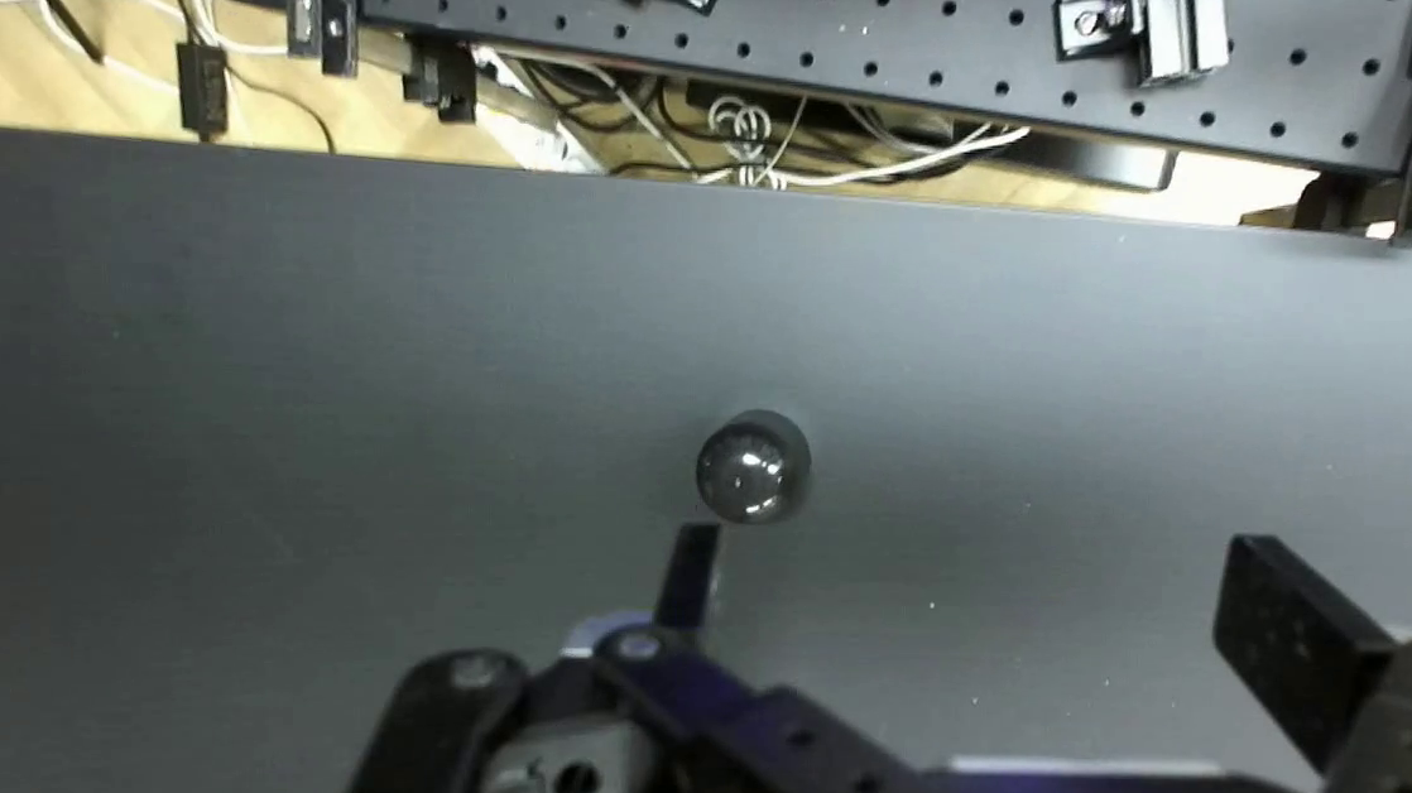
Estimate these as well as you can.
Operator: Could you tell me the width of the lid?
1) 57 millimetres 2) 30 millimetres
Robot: 1
